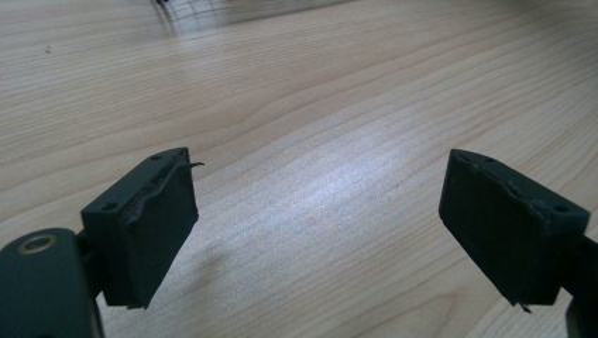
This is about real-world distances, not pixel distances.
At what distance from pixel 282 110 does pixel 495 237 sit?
12.2 cm

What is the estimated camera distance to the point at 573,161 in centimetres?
18.6

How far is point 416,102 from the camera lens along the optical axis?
19.1 centimetres

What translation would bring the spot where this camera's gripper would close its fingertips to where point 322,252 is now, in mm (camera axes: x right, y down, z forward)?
(0, 35, 24)

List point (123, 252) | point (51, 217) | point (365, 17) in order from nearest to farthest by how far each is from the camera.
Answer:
point (123, 252) → point (51, 217) → point (365, 17)

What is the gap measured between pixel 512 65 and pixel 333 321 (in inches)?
8.85

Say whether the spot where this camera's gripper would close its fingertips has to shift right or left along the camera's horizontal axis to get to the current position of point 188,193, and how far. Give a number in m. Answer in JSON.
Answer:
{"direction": "left", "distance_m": 0.046}

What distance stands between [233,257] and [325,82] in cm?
11.6

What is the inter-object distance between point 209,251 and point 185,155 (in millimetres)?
51

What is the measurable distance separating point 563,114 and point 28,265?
11.01 inches

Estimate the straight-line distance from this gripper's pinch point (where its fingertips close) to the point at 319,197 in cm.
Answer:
3.9

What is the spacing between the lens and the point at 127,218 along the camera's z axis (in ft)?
0.222

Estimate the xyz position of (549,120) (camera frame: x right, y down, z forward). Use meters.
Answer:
(0.166, -0.032, 0.201)

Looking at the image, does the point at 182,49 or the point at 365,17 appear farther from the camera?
the point at 365,17

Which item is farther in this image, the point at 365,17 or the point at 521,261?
the point at 365,17

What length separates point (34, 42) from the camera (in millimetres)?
170

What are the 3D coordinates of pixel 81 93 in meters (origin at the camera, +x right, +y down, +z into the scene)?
(-0.114, -0.040, 0.158)

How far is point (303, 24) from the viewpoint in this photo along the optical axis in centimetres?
21.2

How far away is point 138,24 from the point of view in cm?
18.9

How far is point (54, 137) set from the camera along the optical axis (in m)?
0.144

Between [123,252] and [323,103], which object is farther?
[323,103]

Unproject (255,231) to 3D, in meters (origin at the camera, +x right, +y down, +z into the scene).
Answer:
(-0.019, 0.028, 0.136)

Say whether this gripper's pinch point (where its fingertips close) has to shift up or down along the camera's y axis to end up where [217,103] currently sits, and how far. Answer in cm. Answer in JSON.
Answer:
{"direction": "up", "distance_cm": 3.8}

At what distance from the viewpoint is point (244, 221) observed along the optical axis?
138 millimetres

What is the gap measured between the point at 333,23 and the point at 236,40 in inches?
2.84

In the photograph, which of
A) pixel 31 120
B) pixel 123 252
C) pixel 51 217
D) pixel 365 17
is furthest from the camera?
pixel 365 17

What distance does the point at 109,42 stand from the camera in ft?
0.584
